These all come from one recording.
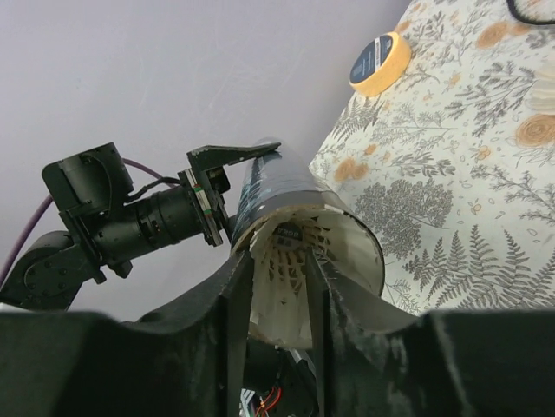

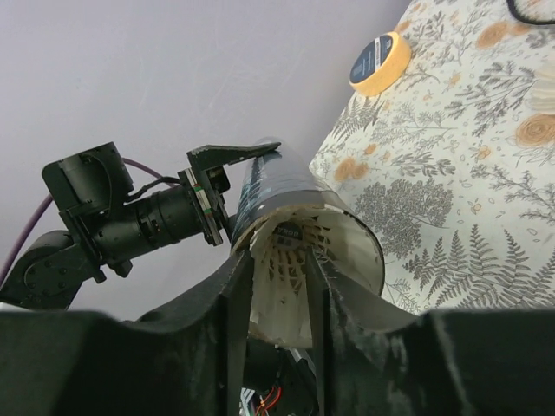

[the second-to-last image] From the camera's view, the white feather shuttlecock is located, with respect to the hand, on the right.
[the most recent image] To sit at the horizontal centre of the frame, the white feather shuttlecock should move left.
